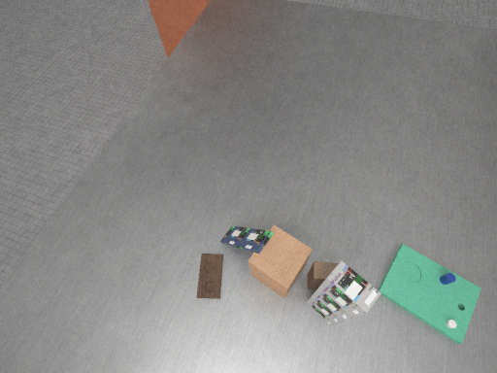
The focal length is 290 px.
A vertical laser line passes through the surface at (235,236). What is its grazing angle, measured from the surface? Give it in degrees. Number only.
40
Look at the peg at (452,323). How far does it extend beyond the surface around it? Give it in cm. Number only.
0.8
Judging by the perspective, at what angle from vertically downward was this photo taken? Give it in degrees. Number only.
29
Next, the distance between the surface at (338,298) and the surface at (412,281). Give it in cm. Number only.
24.4
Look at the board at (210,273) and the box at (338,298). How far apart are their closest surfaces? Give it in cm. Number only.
16.0
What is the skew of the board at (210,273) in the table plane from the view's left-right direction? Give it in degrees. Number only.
88
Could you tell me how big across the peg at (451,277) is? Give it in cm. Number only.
1.6
